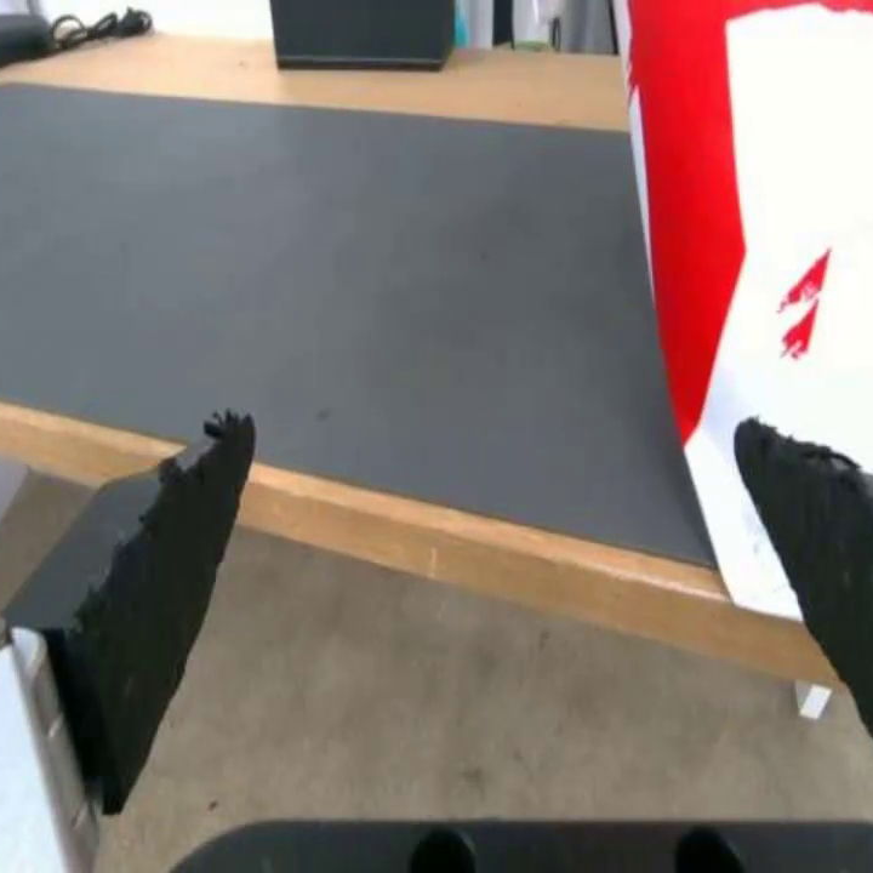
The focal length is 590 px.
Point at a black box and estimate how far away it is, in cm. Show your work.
Pixel: (317, 46)
Edges: (274, 35), (454, 35)
Span in pixels = 454 - 274 = 180 px
True span ≈ 21.6 cm
Distance from the camera = focal length * true span / span in pixels = 590 * 21.6 / 180 = 70.8 cm
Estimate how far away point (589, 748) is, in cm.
109.2
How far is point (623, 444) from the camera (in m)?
0.278
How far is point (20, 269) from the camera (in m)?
0.394
